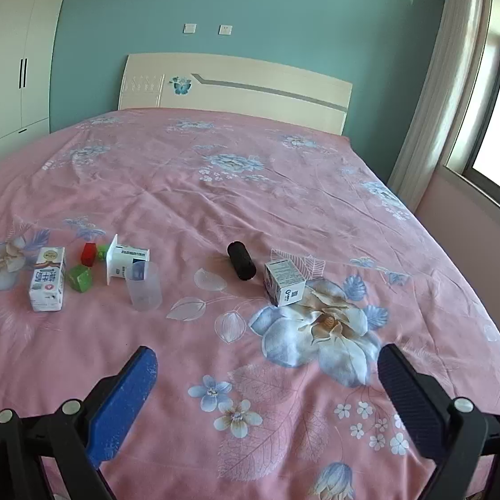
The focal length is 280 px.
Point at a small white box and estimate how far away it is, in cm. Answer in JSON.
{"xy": [284, 283], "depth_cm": 39.8}
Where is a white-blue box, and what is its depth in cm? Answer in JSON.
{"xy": [126, 261], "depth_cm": 37.3}
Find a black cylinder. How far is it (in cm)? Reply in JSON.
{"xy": [242, 259], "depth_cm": 45.1}
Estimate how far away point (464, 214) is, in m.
1.308
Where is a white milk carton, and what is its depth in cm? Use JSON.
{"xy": [47, 285], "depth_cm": 29.8}
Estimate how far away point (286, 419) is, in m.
0.279
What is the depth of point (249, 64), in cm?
158.5
